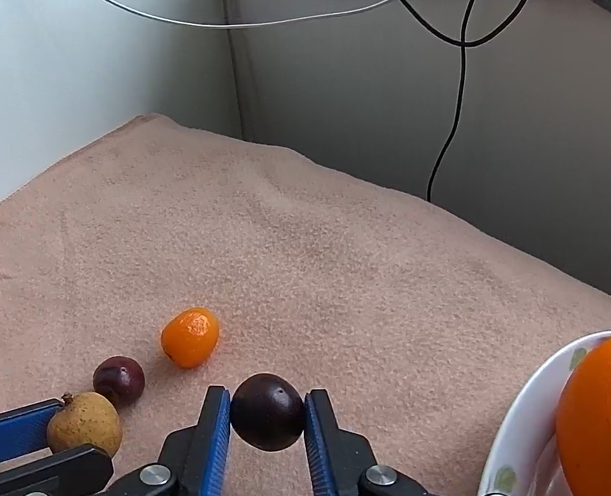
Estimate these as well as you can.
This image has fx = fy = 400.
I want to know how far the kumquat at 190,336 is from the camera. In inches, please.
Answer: 6.4 inches
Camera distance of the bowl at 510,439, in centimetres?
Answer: 11.4 centimetres
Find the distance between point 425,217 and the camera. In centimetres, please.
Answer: 24.1 centimetres
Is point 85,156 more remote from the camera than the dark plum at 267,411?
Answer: yes
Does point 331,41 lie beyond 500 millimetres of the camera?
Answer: no
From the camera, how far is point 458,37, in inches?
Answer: 11.2 inches
